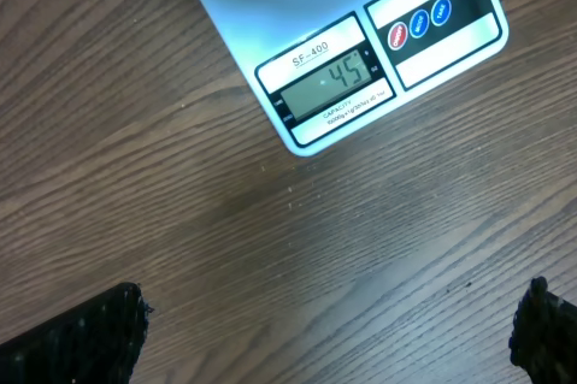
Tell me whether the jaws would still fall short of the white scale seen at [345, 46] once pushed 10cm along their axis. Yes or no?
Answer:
yes
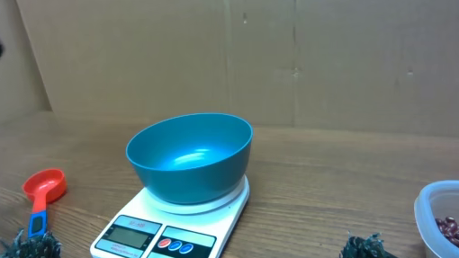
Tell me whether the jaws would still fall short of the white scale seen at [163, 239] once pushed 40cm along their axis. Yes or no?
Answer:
no
